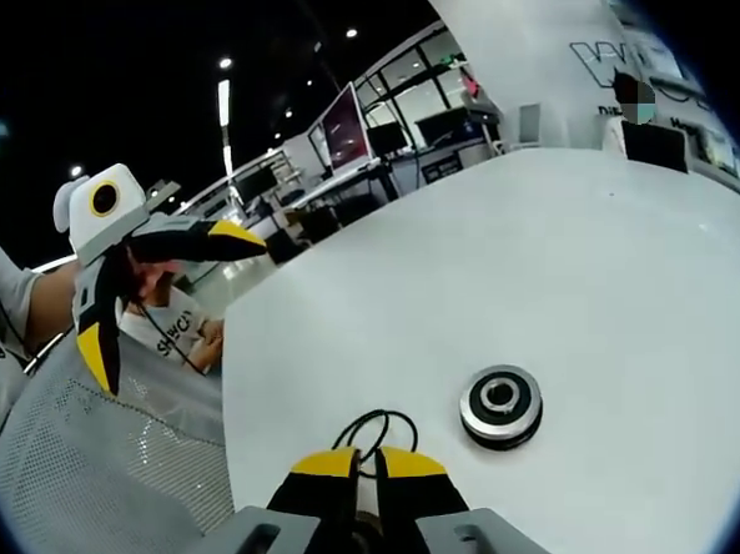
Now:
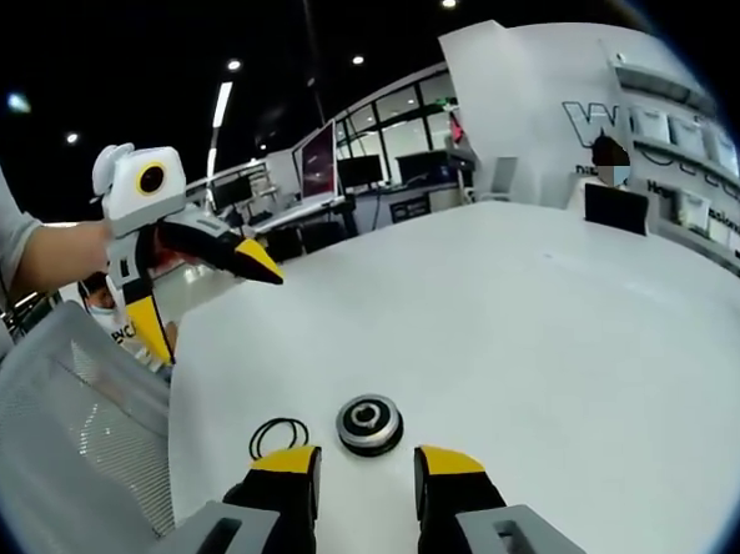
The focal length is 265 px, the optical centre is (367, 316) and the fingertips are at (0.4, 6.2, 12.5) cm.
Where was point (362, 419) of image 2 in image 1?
[496, 402]
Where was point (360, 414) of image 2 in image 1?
[491, 394]
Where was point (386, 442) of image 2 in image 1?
[525, 430]
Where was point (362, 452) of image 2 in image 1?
[493, 444]
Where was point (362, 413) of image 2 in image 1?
[494, 393]
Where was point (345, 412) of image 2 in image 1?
[470, 392]
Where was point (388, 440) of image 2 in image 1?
[529, 428]
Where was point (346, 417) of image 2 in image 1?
[473, 398]
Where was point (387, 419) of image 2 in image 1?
[528, 400]
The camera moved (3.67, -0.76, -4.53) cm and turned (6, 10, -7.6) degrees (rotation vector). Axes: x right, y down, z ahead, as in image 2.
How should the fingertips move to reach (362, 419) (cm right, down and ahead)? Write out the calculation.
Same point in image 1: (496, 402)
Lens distortion: too large to triangulate
Estimated depth ≈ 16.1 cm
Right of the camera ≈ -0.3 cm
Down from the camera ≈ 6.7 cm
From the fingertips = (right, down, depth) - fingertips = (-0.3, 6.7, 16.1) - (0.4, 6.2, 12.5) = (-0.7, 0.5, 3.6) cm
If I closed now, would that point be between the fingertips? no
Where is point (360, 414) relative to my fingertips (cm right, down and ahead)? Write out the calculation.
Same point in image 1: (491, 394)
Lens distortion: too large to triangulate
Estimated depth ≈ 16.5 cm
Right of the camera ≈ -0.5 cm
Down from the camera ≈ 6.5 cm
From the fingertips = (right, down, depth) - fingertips = (-0.5, 6.5, 16.5) - (0.4, 6.2, 12.5) = (-0.9, 0.3, 4.0) cm
If I closed now, would that point be between the fingertips? no
